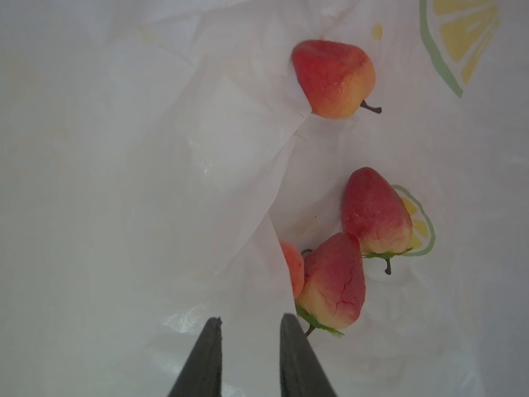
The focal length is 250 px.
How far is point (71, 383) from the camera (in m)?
0.15
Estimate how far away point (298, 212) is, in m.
0.23
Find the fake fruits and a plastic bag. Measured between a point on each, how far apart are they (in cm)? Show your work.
Fake fruits: pixel (335, 77), depth ≈ 20.1 cm
Plastic bag: pixel (50, 148), depth ≈ 15.5 cm
Gap in the image plane ≈ 20.1 cm
Depth gap = 20.1 - 15.5 = 4.6 cm
Distance = sqrt(gap in the image plane^2 + depth gap^2) = sqrt(20.1^2 + 4.6^2) = 20.6 cm
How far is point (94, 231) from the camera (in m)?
0.16
